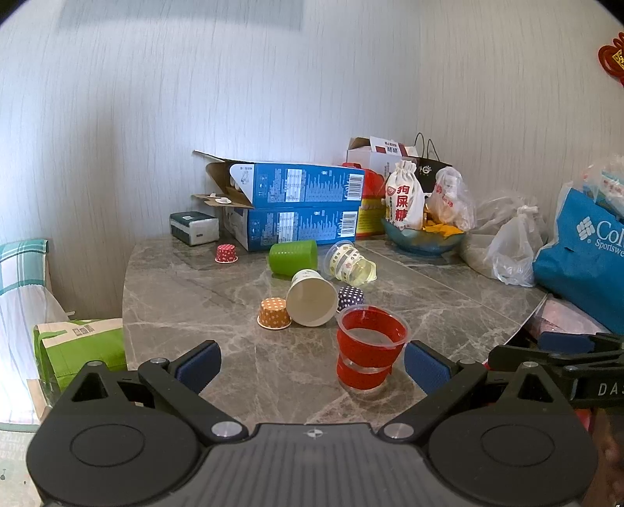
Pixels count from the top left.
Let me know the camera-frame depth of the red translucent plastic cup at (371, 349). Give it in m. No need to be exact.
about 0.26 m
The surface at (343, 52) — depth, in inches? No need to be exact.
about 32 in
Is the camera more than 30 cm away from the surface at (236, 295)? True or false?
true
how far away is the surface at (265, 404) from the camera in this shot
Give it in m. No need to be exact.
about 0.27 m
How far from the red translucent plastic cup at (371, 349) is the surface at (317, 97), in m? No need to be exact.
about 0.89 m
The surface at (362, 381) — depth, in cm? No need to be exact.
about 28 cm
